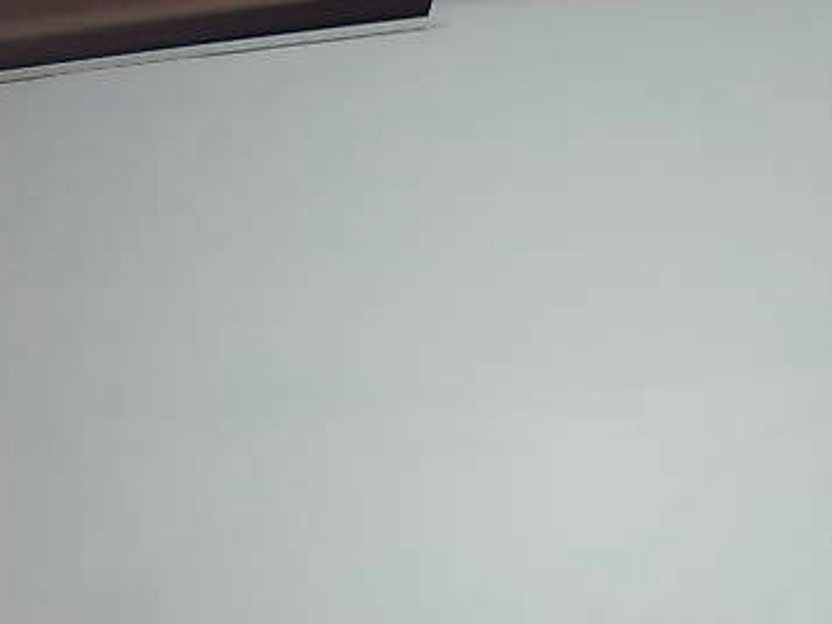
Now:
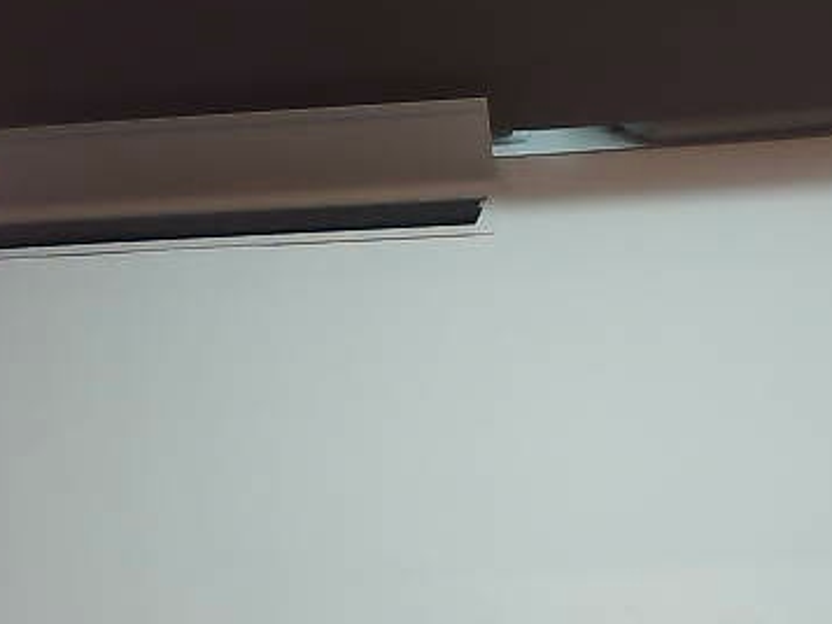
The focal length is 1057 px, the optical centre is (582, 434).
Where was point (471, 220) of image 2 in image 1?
[422, 11]
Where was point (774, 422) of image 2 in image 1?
[774, 215]
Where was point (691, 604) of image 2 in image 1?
[704, 414]
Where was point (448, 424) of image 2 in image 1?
[430, 243]
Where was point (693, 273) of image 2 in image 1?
[672, 55]
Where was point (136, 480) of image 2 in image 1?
[107, 326]
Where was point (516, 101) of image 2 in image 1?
out of view
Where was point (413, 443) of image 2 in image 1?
[395, 265]
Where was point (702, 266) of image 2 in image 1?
[681, 47]
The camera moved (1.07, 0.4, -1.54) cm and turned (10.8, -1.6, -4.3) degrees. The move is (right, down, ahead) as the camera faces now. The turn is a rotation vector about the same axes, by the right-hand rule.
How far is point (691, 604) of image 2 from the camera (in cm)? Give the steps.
In image 1: (704, 414)
Lens distortion: small
With the camera's turn undone = (704, 414) rotated by (-10.8, 1.6, 4.3) degrees = (730, 626)
Parallax in x = 730 - 691 = 39 px
Pixels from centre = 730 - 582 = 148 px
Depth = (focal length · move right - pixels from centre · move ahead) / parallax = (1057 · 1.07 - 148 · (-1.54)) / 39 = (1130.99 - (-227.92)) / 39 = 1358.91 / 39 = 34.8 cm
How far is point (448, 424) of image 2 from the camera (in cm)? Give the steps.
In image 1: (430, 243)
Lens distortion: small
With the camera's turn undone = (430, 243) rotated by (-10.8, 1.6, 4.3) degrees = (469, 435)
Parallax in x = 469 - 448 = 21 px
Pixels from centre = 469 - 582 = -113 px
Depth = (focal length · move right - pixels from centre · move ahead) / parallax = (1057 · 1.07 - (-113) · (-1.54)) / 21 = (1130.99 - 174.02) / 21 = 956.97 / 21 = 45.6 cm
